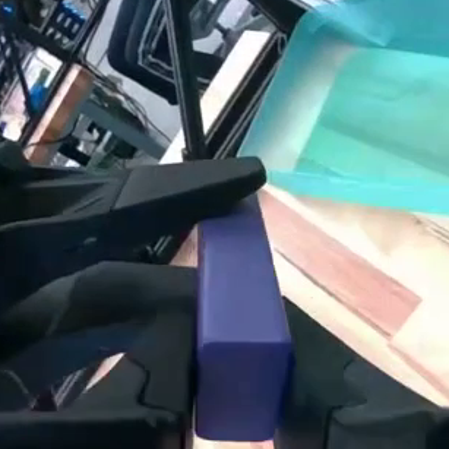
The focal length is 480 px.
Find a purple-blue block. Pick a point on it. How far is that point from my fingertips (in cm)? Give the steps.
Where the fingertips would meet: pixel (226, 322), depth ≈ 11.0 cm
Purple-blue block: pixel (243, 340), depth ≈ 7.5 cm
Ahead = object depth − fingertip depth = 7.5 − 11.0 = -3.5 cm
Right of the fingertips ≈ -0.1 cm
Down from the fingertips ≈ -0.3 cm
Straight-line distance = √(ahead² + right² + down²) = √((-3.5)² + (-0.1)² + (-0.3)²) = 3.5 cm
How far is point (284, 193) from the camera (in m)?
0.501
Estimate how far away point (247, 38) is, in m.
0.662
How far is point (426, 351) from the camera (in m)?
0.325
